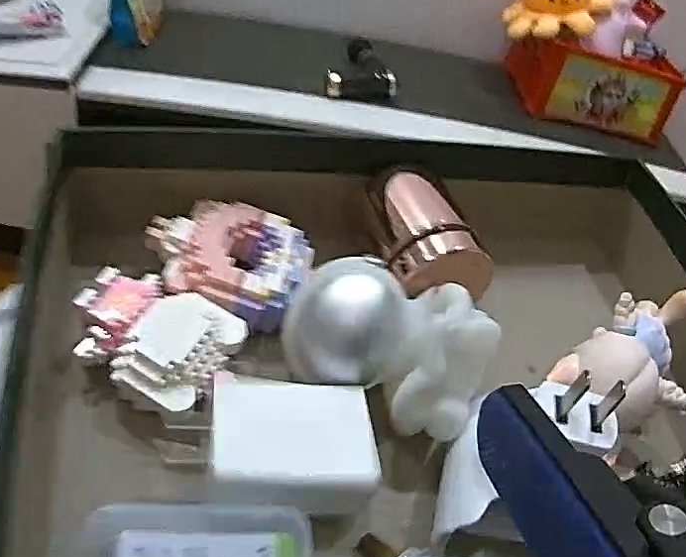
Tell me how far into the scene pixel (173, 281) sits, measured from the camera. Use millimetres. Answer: Roughly 211 mm from the viewpoint.
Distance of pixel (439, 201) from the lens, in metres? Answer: The depth is 0.244 m.
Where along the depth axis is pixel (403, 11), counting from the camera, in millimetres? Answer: 1161 mm.
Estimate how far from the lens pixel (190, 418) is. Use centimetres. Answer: About 19.2 cm.
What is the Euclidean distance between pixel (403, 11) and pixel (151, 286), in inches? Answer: It comes to 44.1 in.
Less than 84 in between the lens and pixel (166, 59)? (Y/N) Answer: Y.
